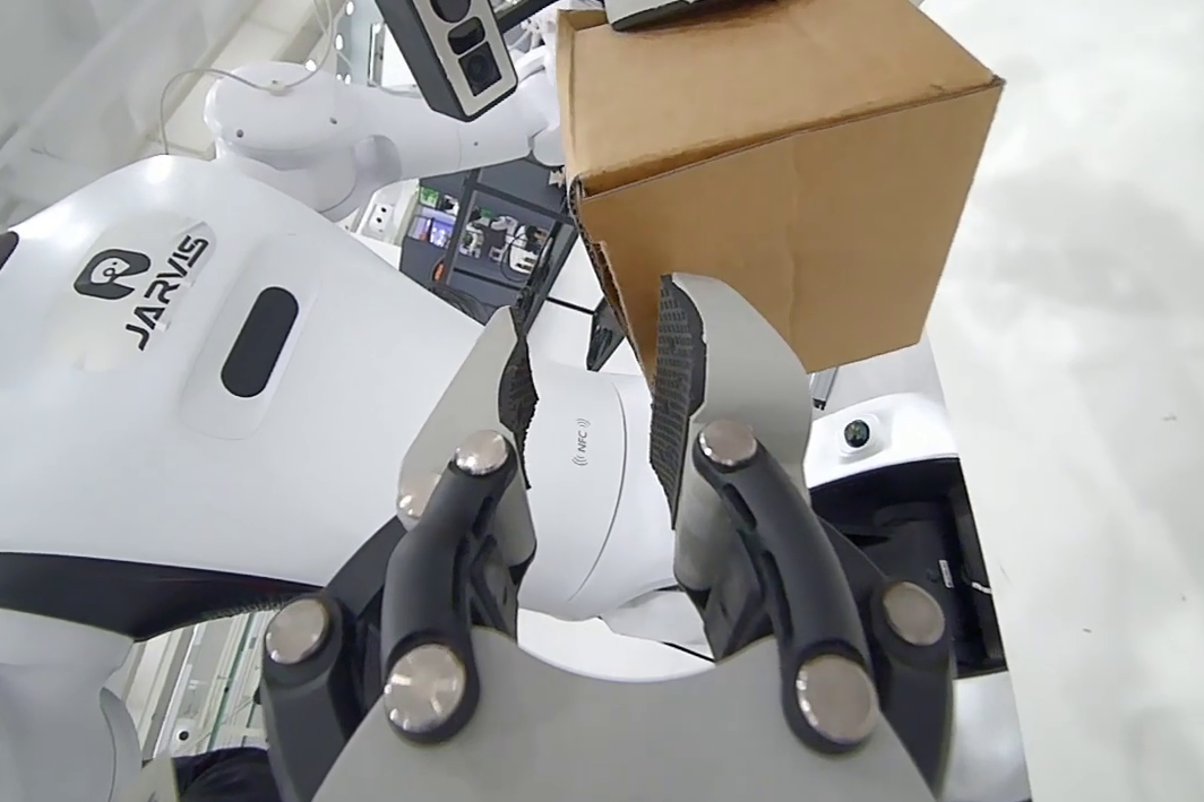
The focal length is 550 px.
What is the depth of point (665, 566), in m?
0.433
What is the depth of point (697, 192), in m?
0.121
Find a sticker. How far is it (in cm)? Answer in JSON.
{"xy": [123, 298], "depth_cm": 27.4}
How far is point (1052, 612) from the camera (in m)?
0.313
